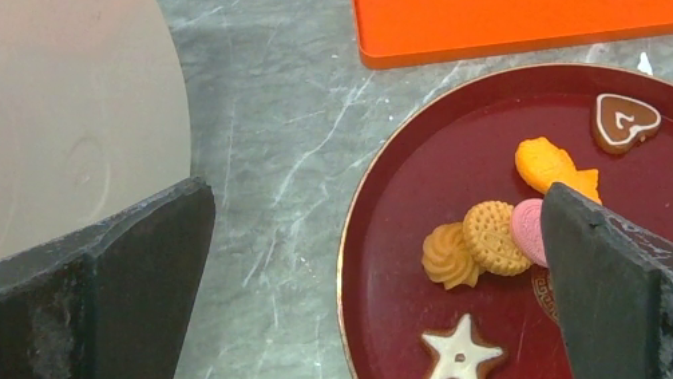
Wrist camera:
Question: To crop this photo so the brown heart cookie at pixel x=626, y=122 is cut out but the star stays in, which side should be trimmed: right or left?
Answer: right

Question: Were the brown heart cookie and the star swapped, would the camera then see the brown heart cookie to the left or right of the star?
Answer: left

